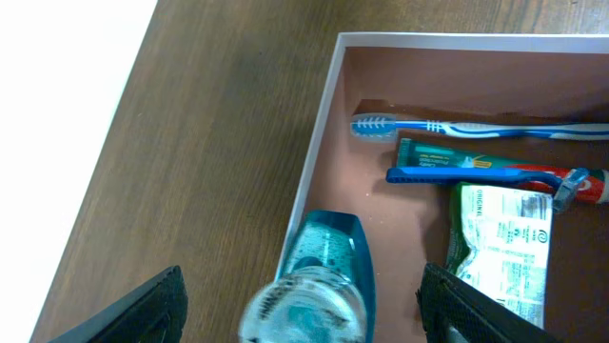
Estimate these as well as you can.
Q: how far are the fingertips from the toothpaste tube at (x=420, y=153)?
1: 6.8 inches 2: 12.1 inches

1

How far in the gripper's pointing direction does the blue toothbrush at (x=375, y=127) lie beyond the fingertips?
1: 4.3 inches 2: 6.5 inches

2

Tell me which way, left or right, the TCP should go for the blue toothbrush at (x=375, y=127).
1: right 2: left

1

